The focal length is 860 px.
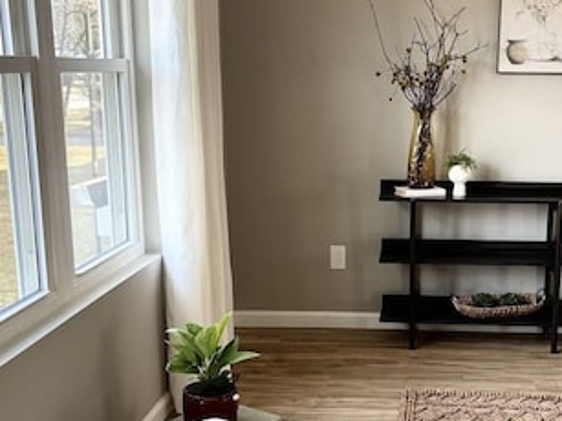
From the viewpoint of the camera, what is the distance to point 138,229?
11.0 ft

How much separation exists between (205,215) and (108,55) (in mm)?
647

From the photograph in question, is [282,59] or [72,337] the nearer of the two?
[72,337]

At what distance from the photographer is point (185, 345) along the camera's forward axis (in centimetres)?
274

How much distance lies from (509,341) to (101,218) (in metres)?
2.16

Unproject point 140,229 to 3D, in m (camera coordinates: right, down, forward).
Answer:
(-0.53, 0.08, 3.38)

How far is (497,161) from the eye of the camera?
4183mm

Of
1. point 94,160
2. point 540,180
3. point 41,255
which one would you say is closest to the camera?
point 41,255

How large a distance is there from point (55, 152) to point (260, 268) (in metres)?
2.02

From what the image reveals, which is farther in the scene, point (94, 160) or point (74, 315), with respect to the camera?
point (94, 160)

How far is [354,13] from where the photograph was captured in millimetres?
4201

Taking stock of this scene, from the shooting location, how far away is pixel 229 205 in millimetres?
4426

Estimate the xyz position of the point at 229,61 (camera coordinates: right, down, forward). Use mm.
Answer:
(-239, -719, 4317)

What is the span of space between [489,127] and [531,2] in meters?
0.61

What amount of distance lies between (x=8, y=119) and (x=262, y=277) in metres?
2.25

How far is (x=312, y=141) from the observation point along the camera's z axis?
4314 mm

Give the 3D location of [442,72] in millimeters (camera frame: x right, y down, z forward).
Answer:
(768, -658, 4097)

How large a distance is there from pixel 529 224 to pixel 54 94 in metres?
2.53

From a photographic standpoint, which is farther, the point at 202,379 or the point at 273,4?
the point at 273,4

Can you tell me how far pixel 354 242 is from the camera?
437cm

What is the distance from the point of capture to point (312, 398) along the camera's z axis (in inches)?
139

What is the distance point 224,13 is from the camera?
4286 mm

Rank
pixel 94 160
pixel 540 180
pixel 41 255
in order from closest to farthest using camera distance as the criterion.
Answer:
pixel 41 255 → pixel 94 160 → pixel 540 180
